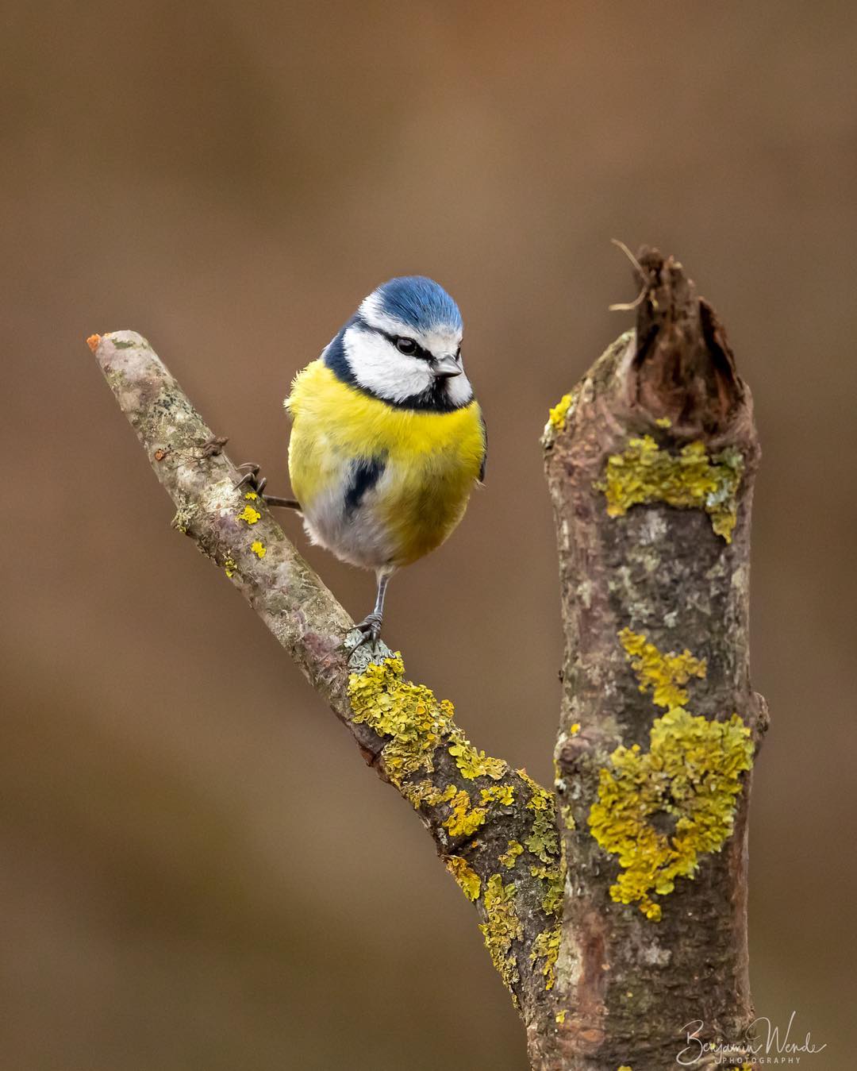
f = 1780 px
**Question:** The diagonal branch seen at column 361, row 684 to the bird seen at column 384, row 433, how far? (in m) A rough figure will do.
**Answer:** around 0.09 metres

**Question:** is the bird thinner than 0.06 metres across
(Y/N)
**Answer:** Y

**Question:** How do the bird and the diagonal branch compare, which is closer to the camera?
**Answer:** the diagonal branch

